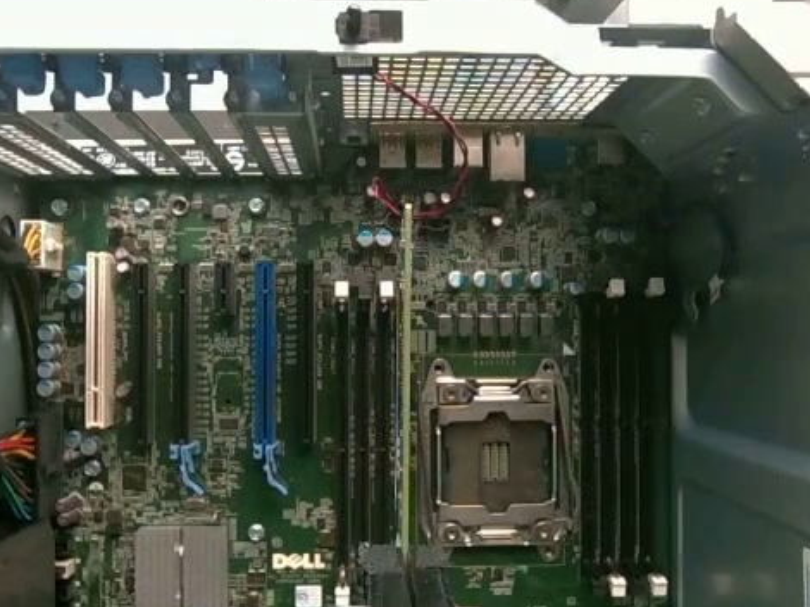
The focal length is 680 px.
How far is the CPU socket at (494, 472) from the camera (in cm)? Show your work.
Physical size ≈ 8.4 cm
Endpoints: (492, 379), (496, 546)
Apparent size = √((496 - 492)² + (546 - 379)²) = 167 px
Depth = focal length · physical size / apparent size = 680 · 8.4 / 167 = 34.2 cm
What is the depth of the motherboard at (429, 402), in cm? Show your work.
Physical size ≈ 30.8 cm
Endpoints: (66, 422), (666, 390)
Apparent size = √((666 - 66)² + (422 - 390)²) = 601 px
Depth = focal length · physical size / apparent size = 680 · 30.8 / 601 = 34.8 cm
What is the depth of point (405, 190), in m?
0.349
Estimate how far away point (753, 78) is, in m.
0.219
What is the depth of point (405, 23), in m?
0.201
